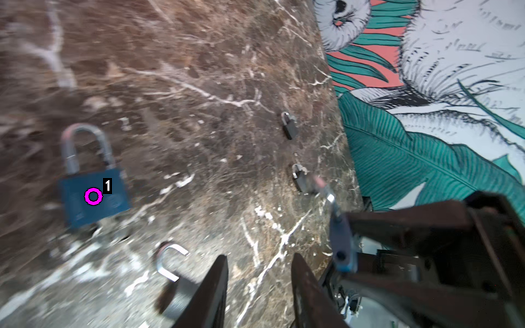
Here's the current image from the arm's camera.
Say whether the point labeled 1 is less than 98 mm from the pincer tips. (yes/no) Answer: no
